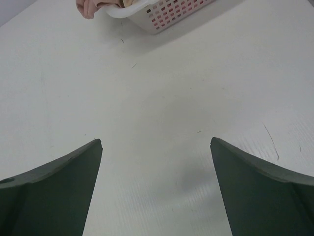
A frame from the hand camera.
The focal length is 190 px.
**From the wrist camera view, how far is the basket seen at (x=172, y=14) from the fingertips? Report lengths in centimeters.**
Estimated at 25.2 centimetres.

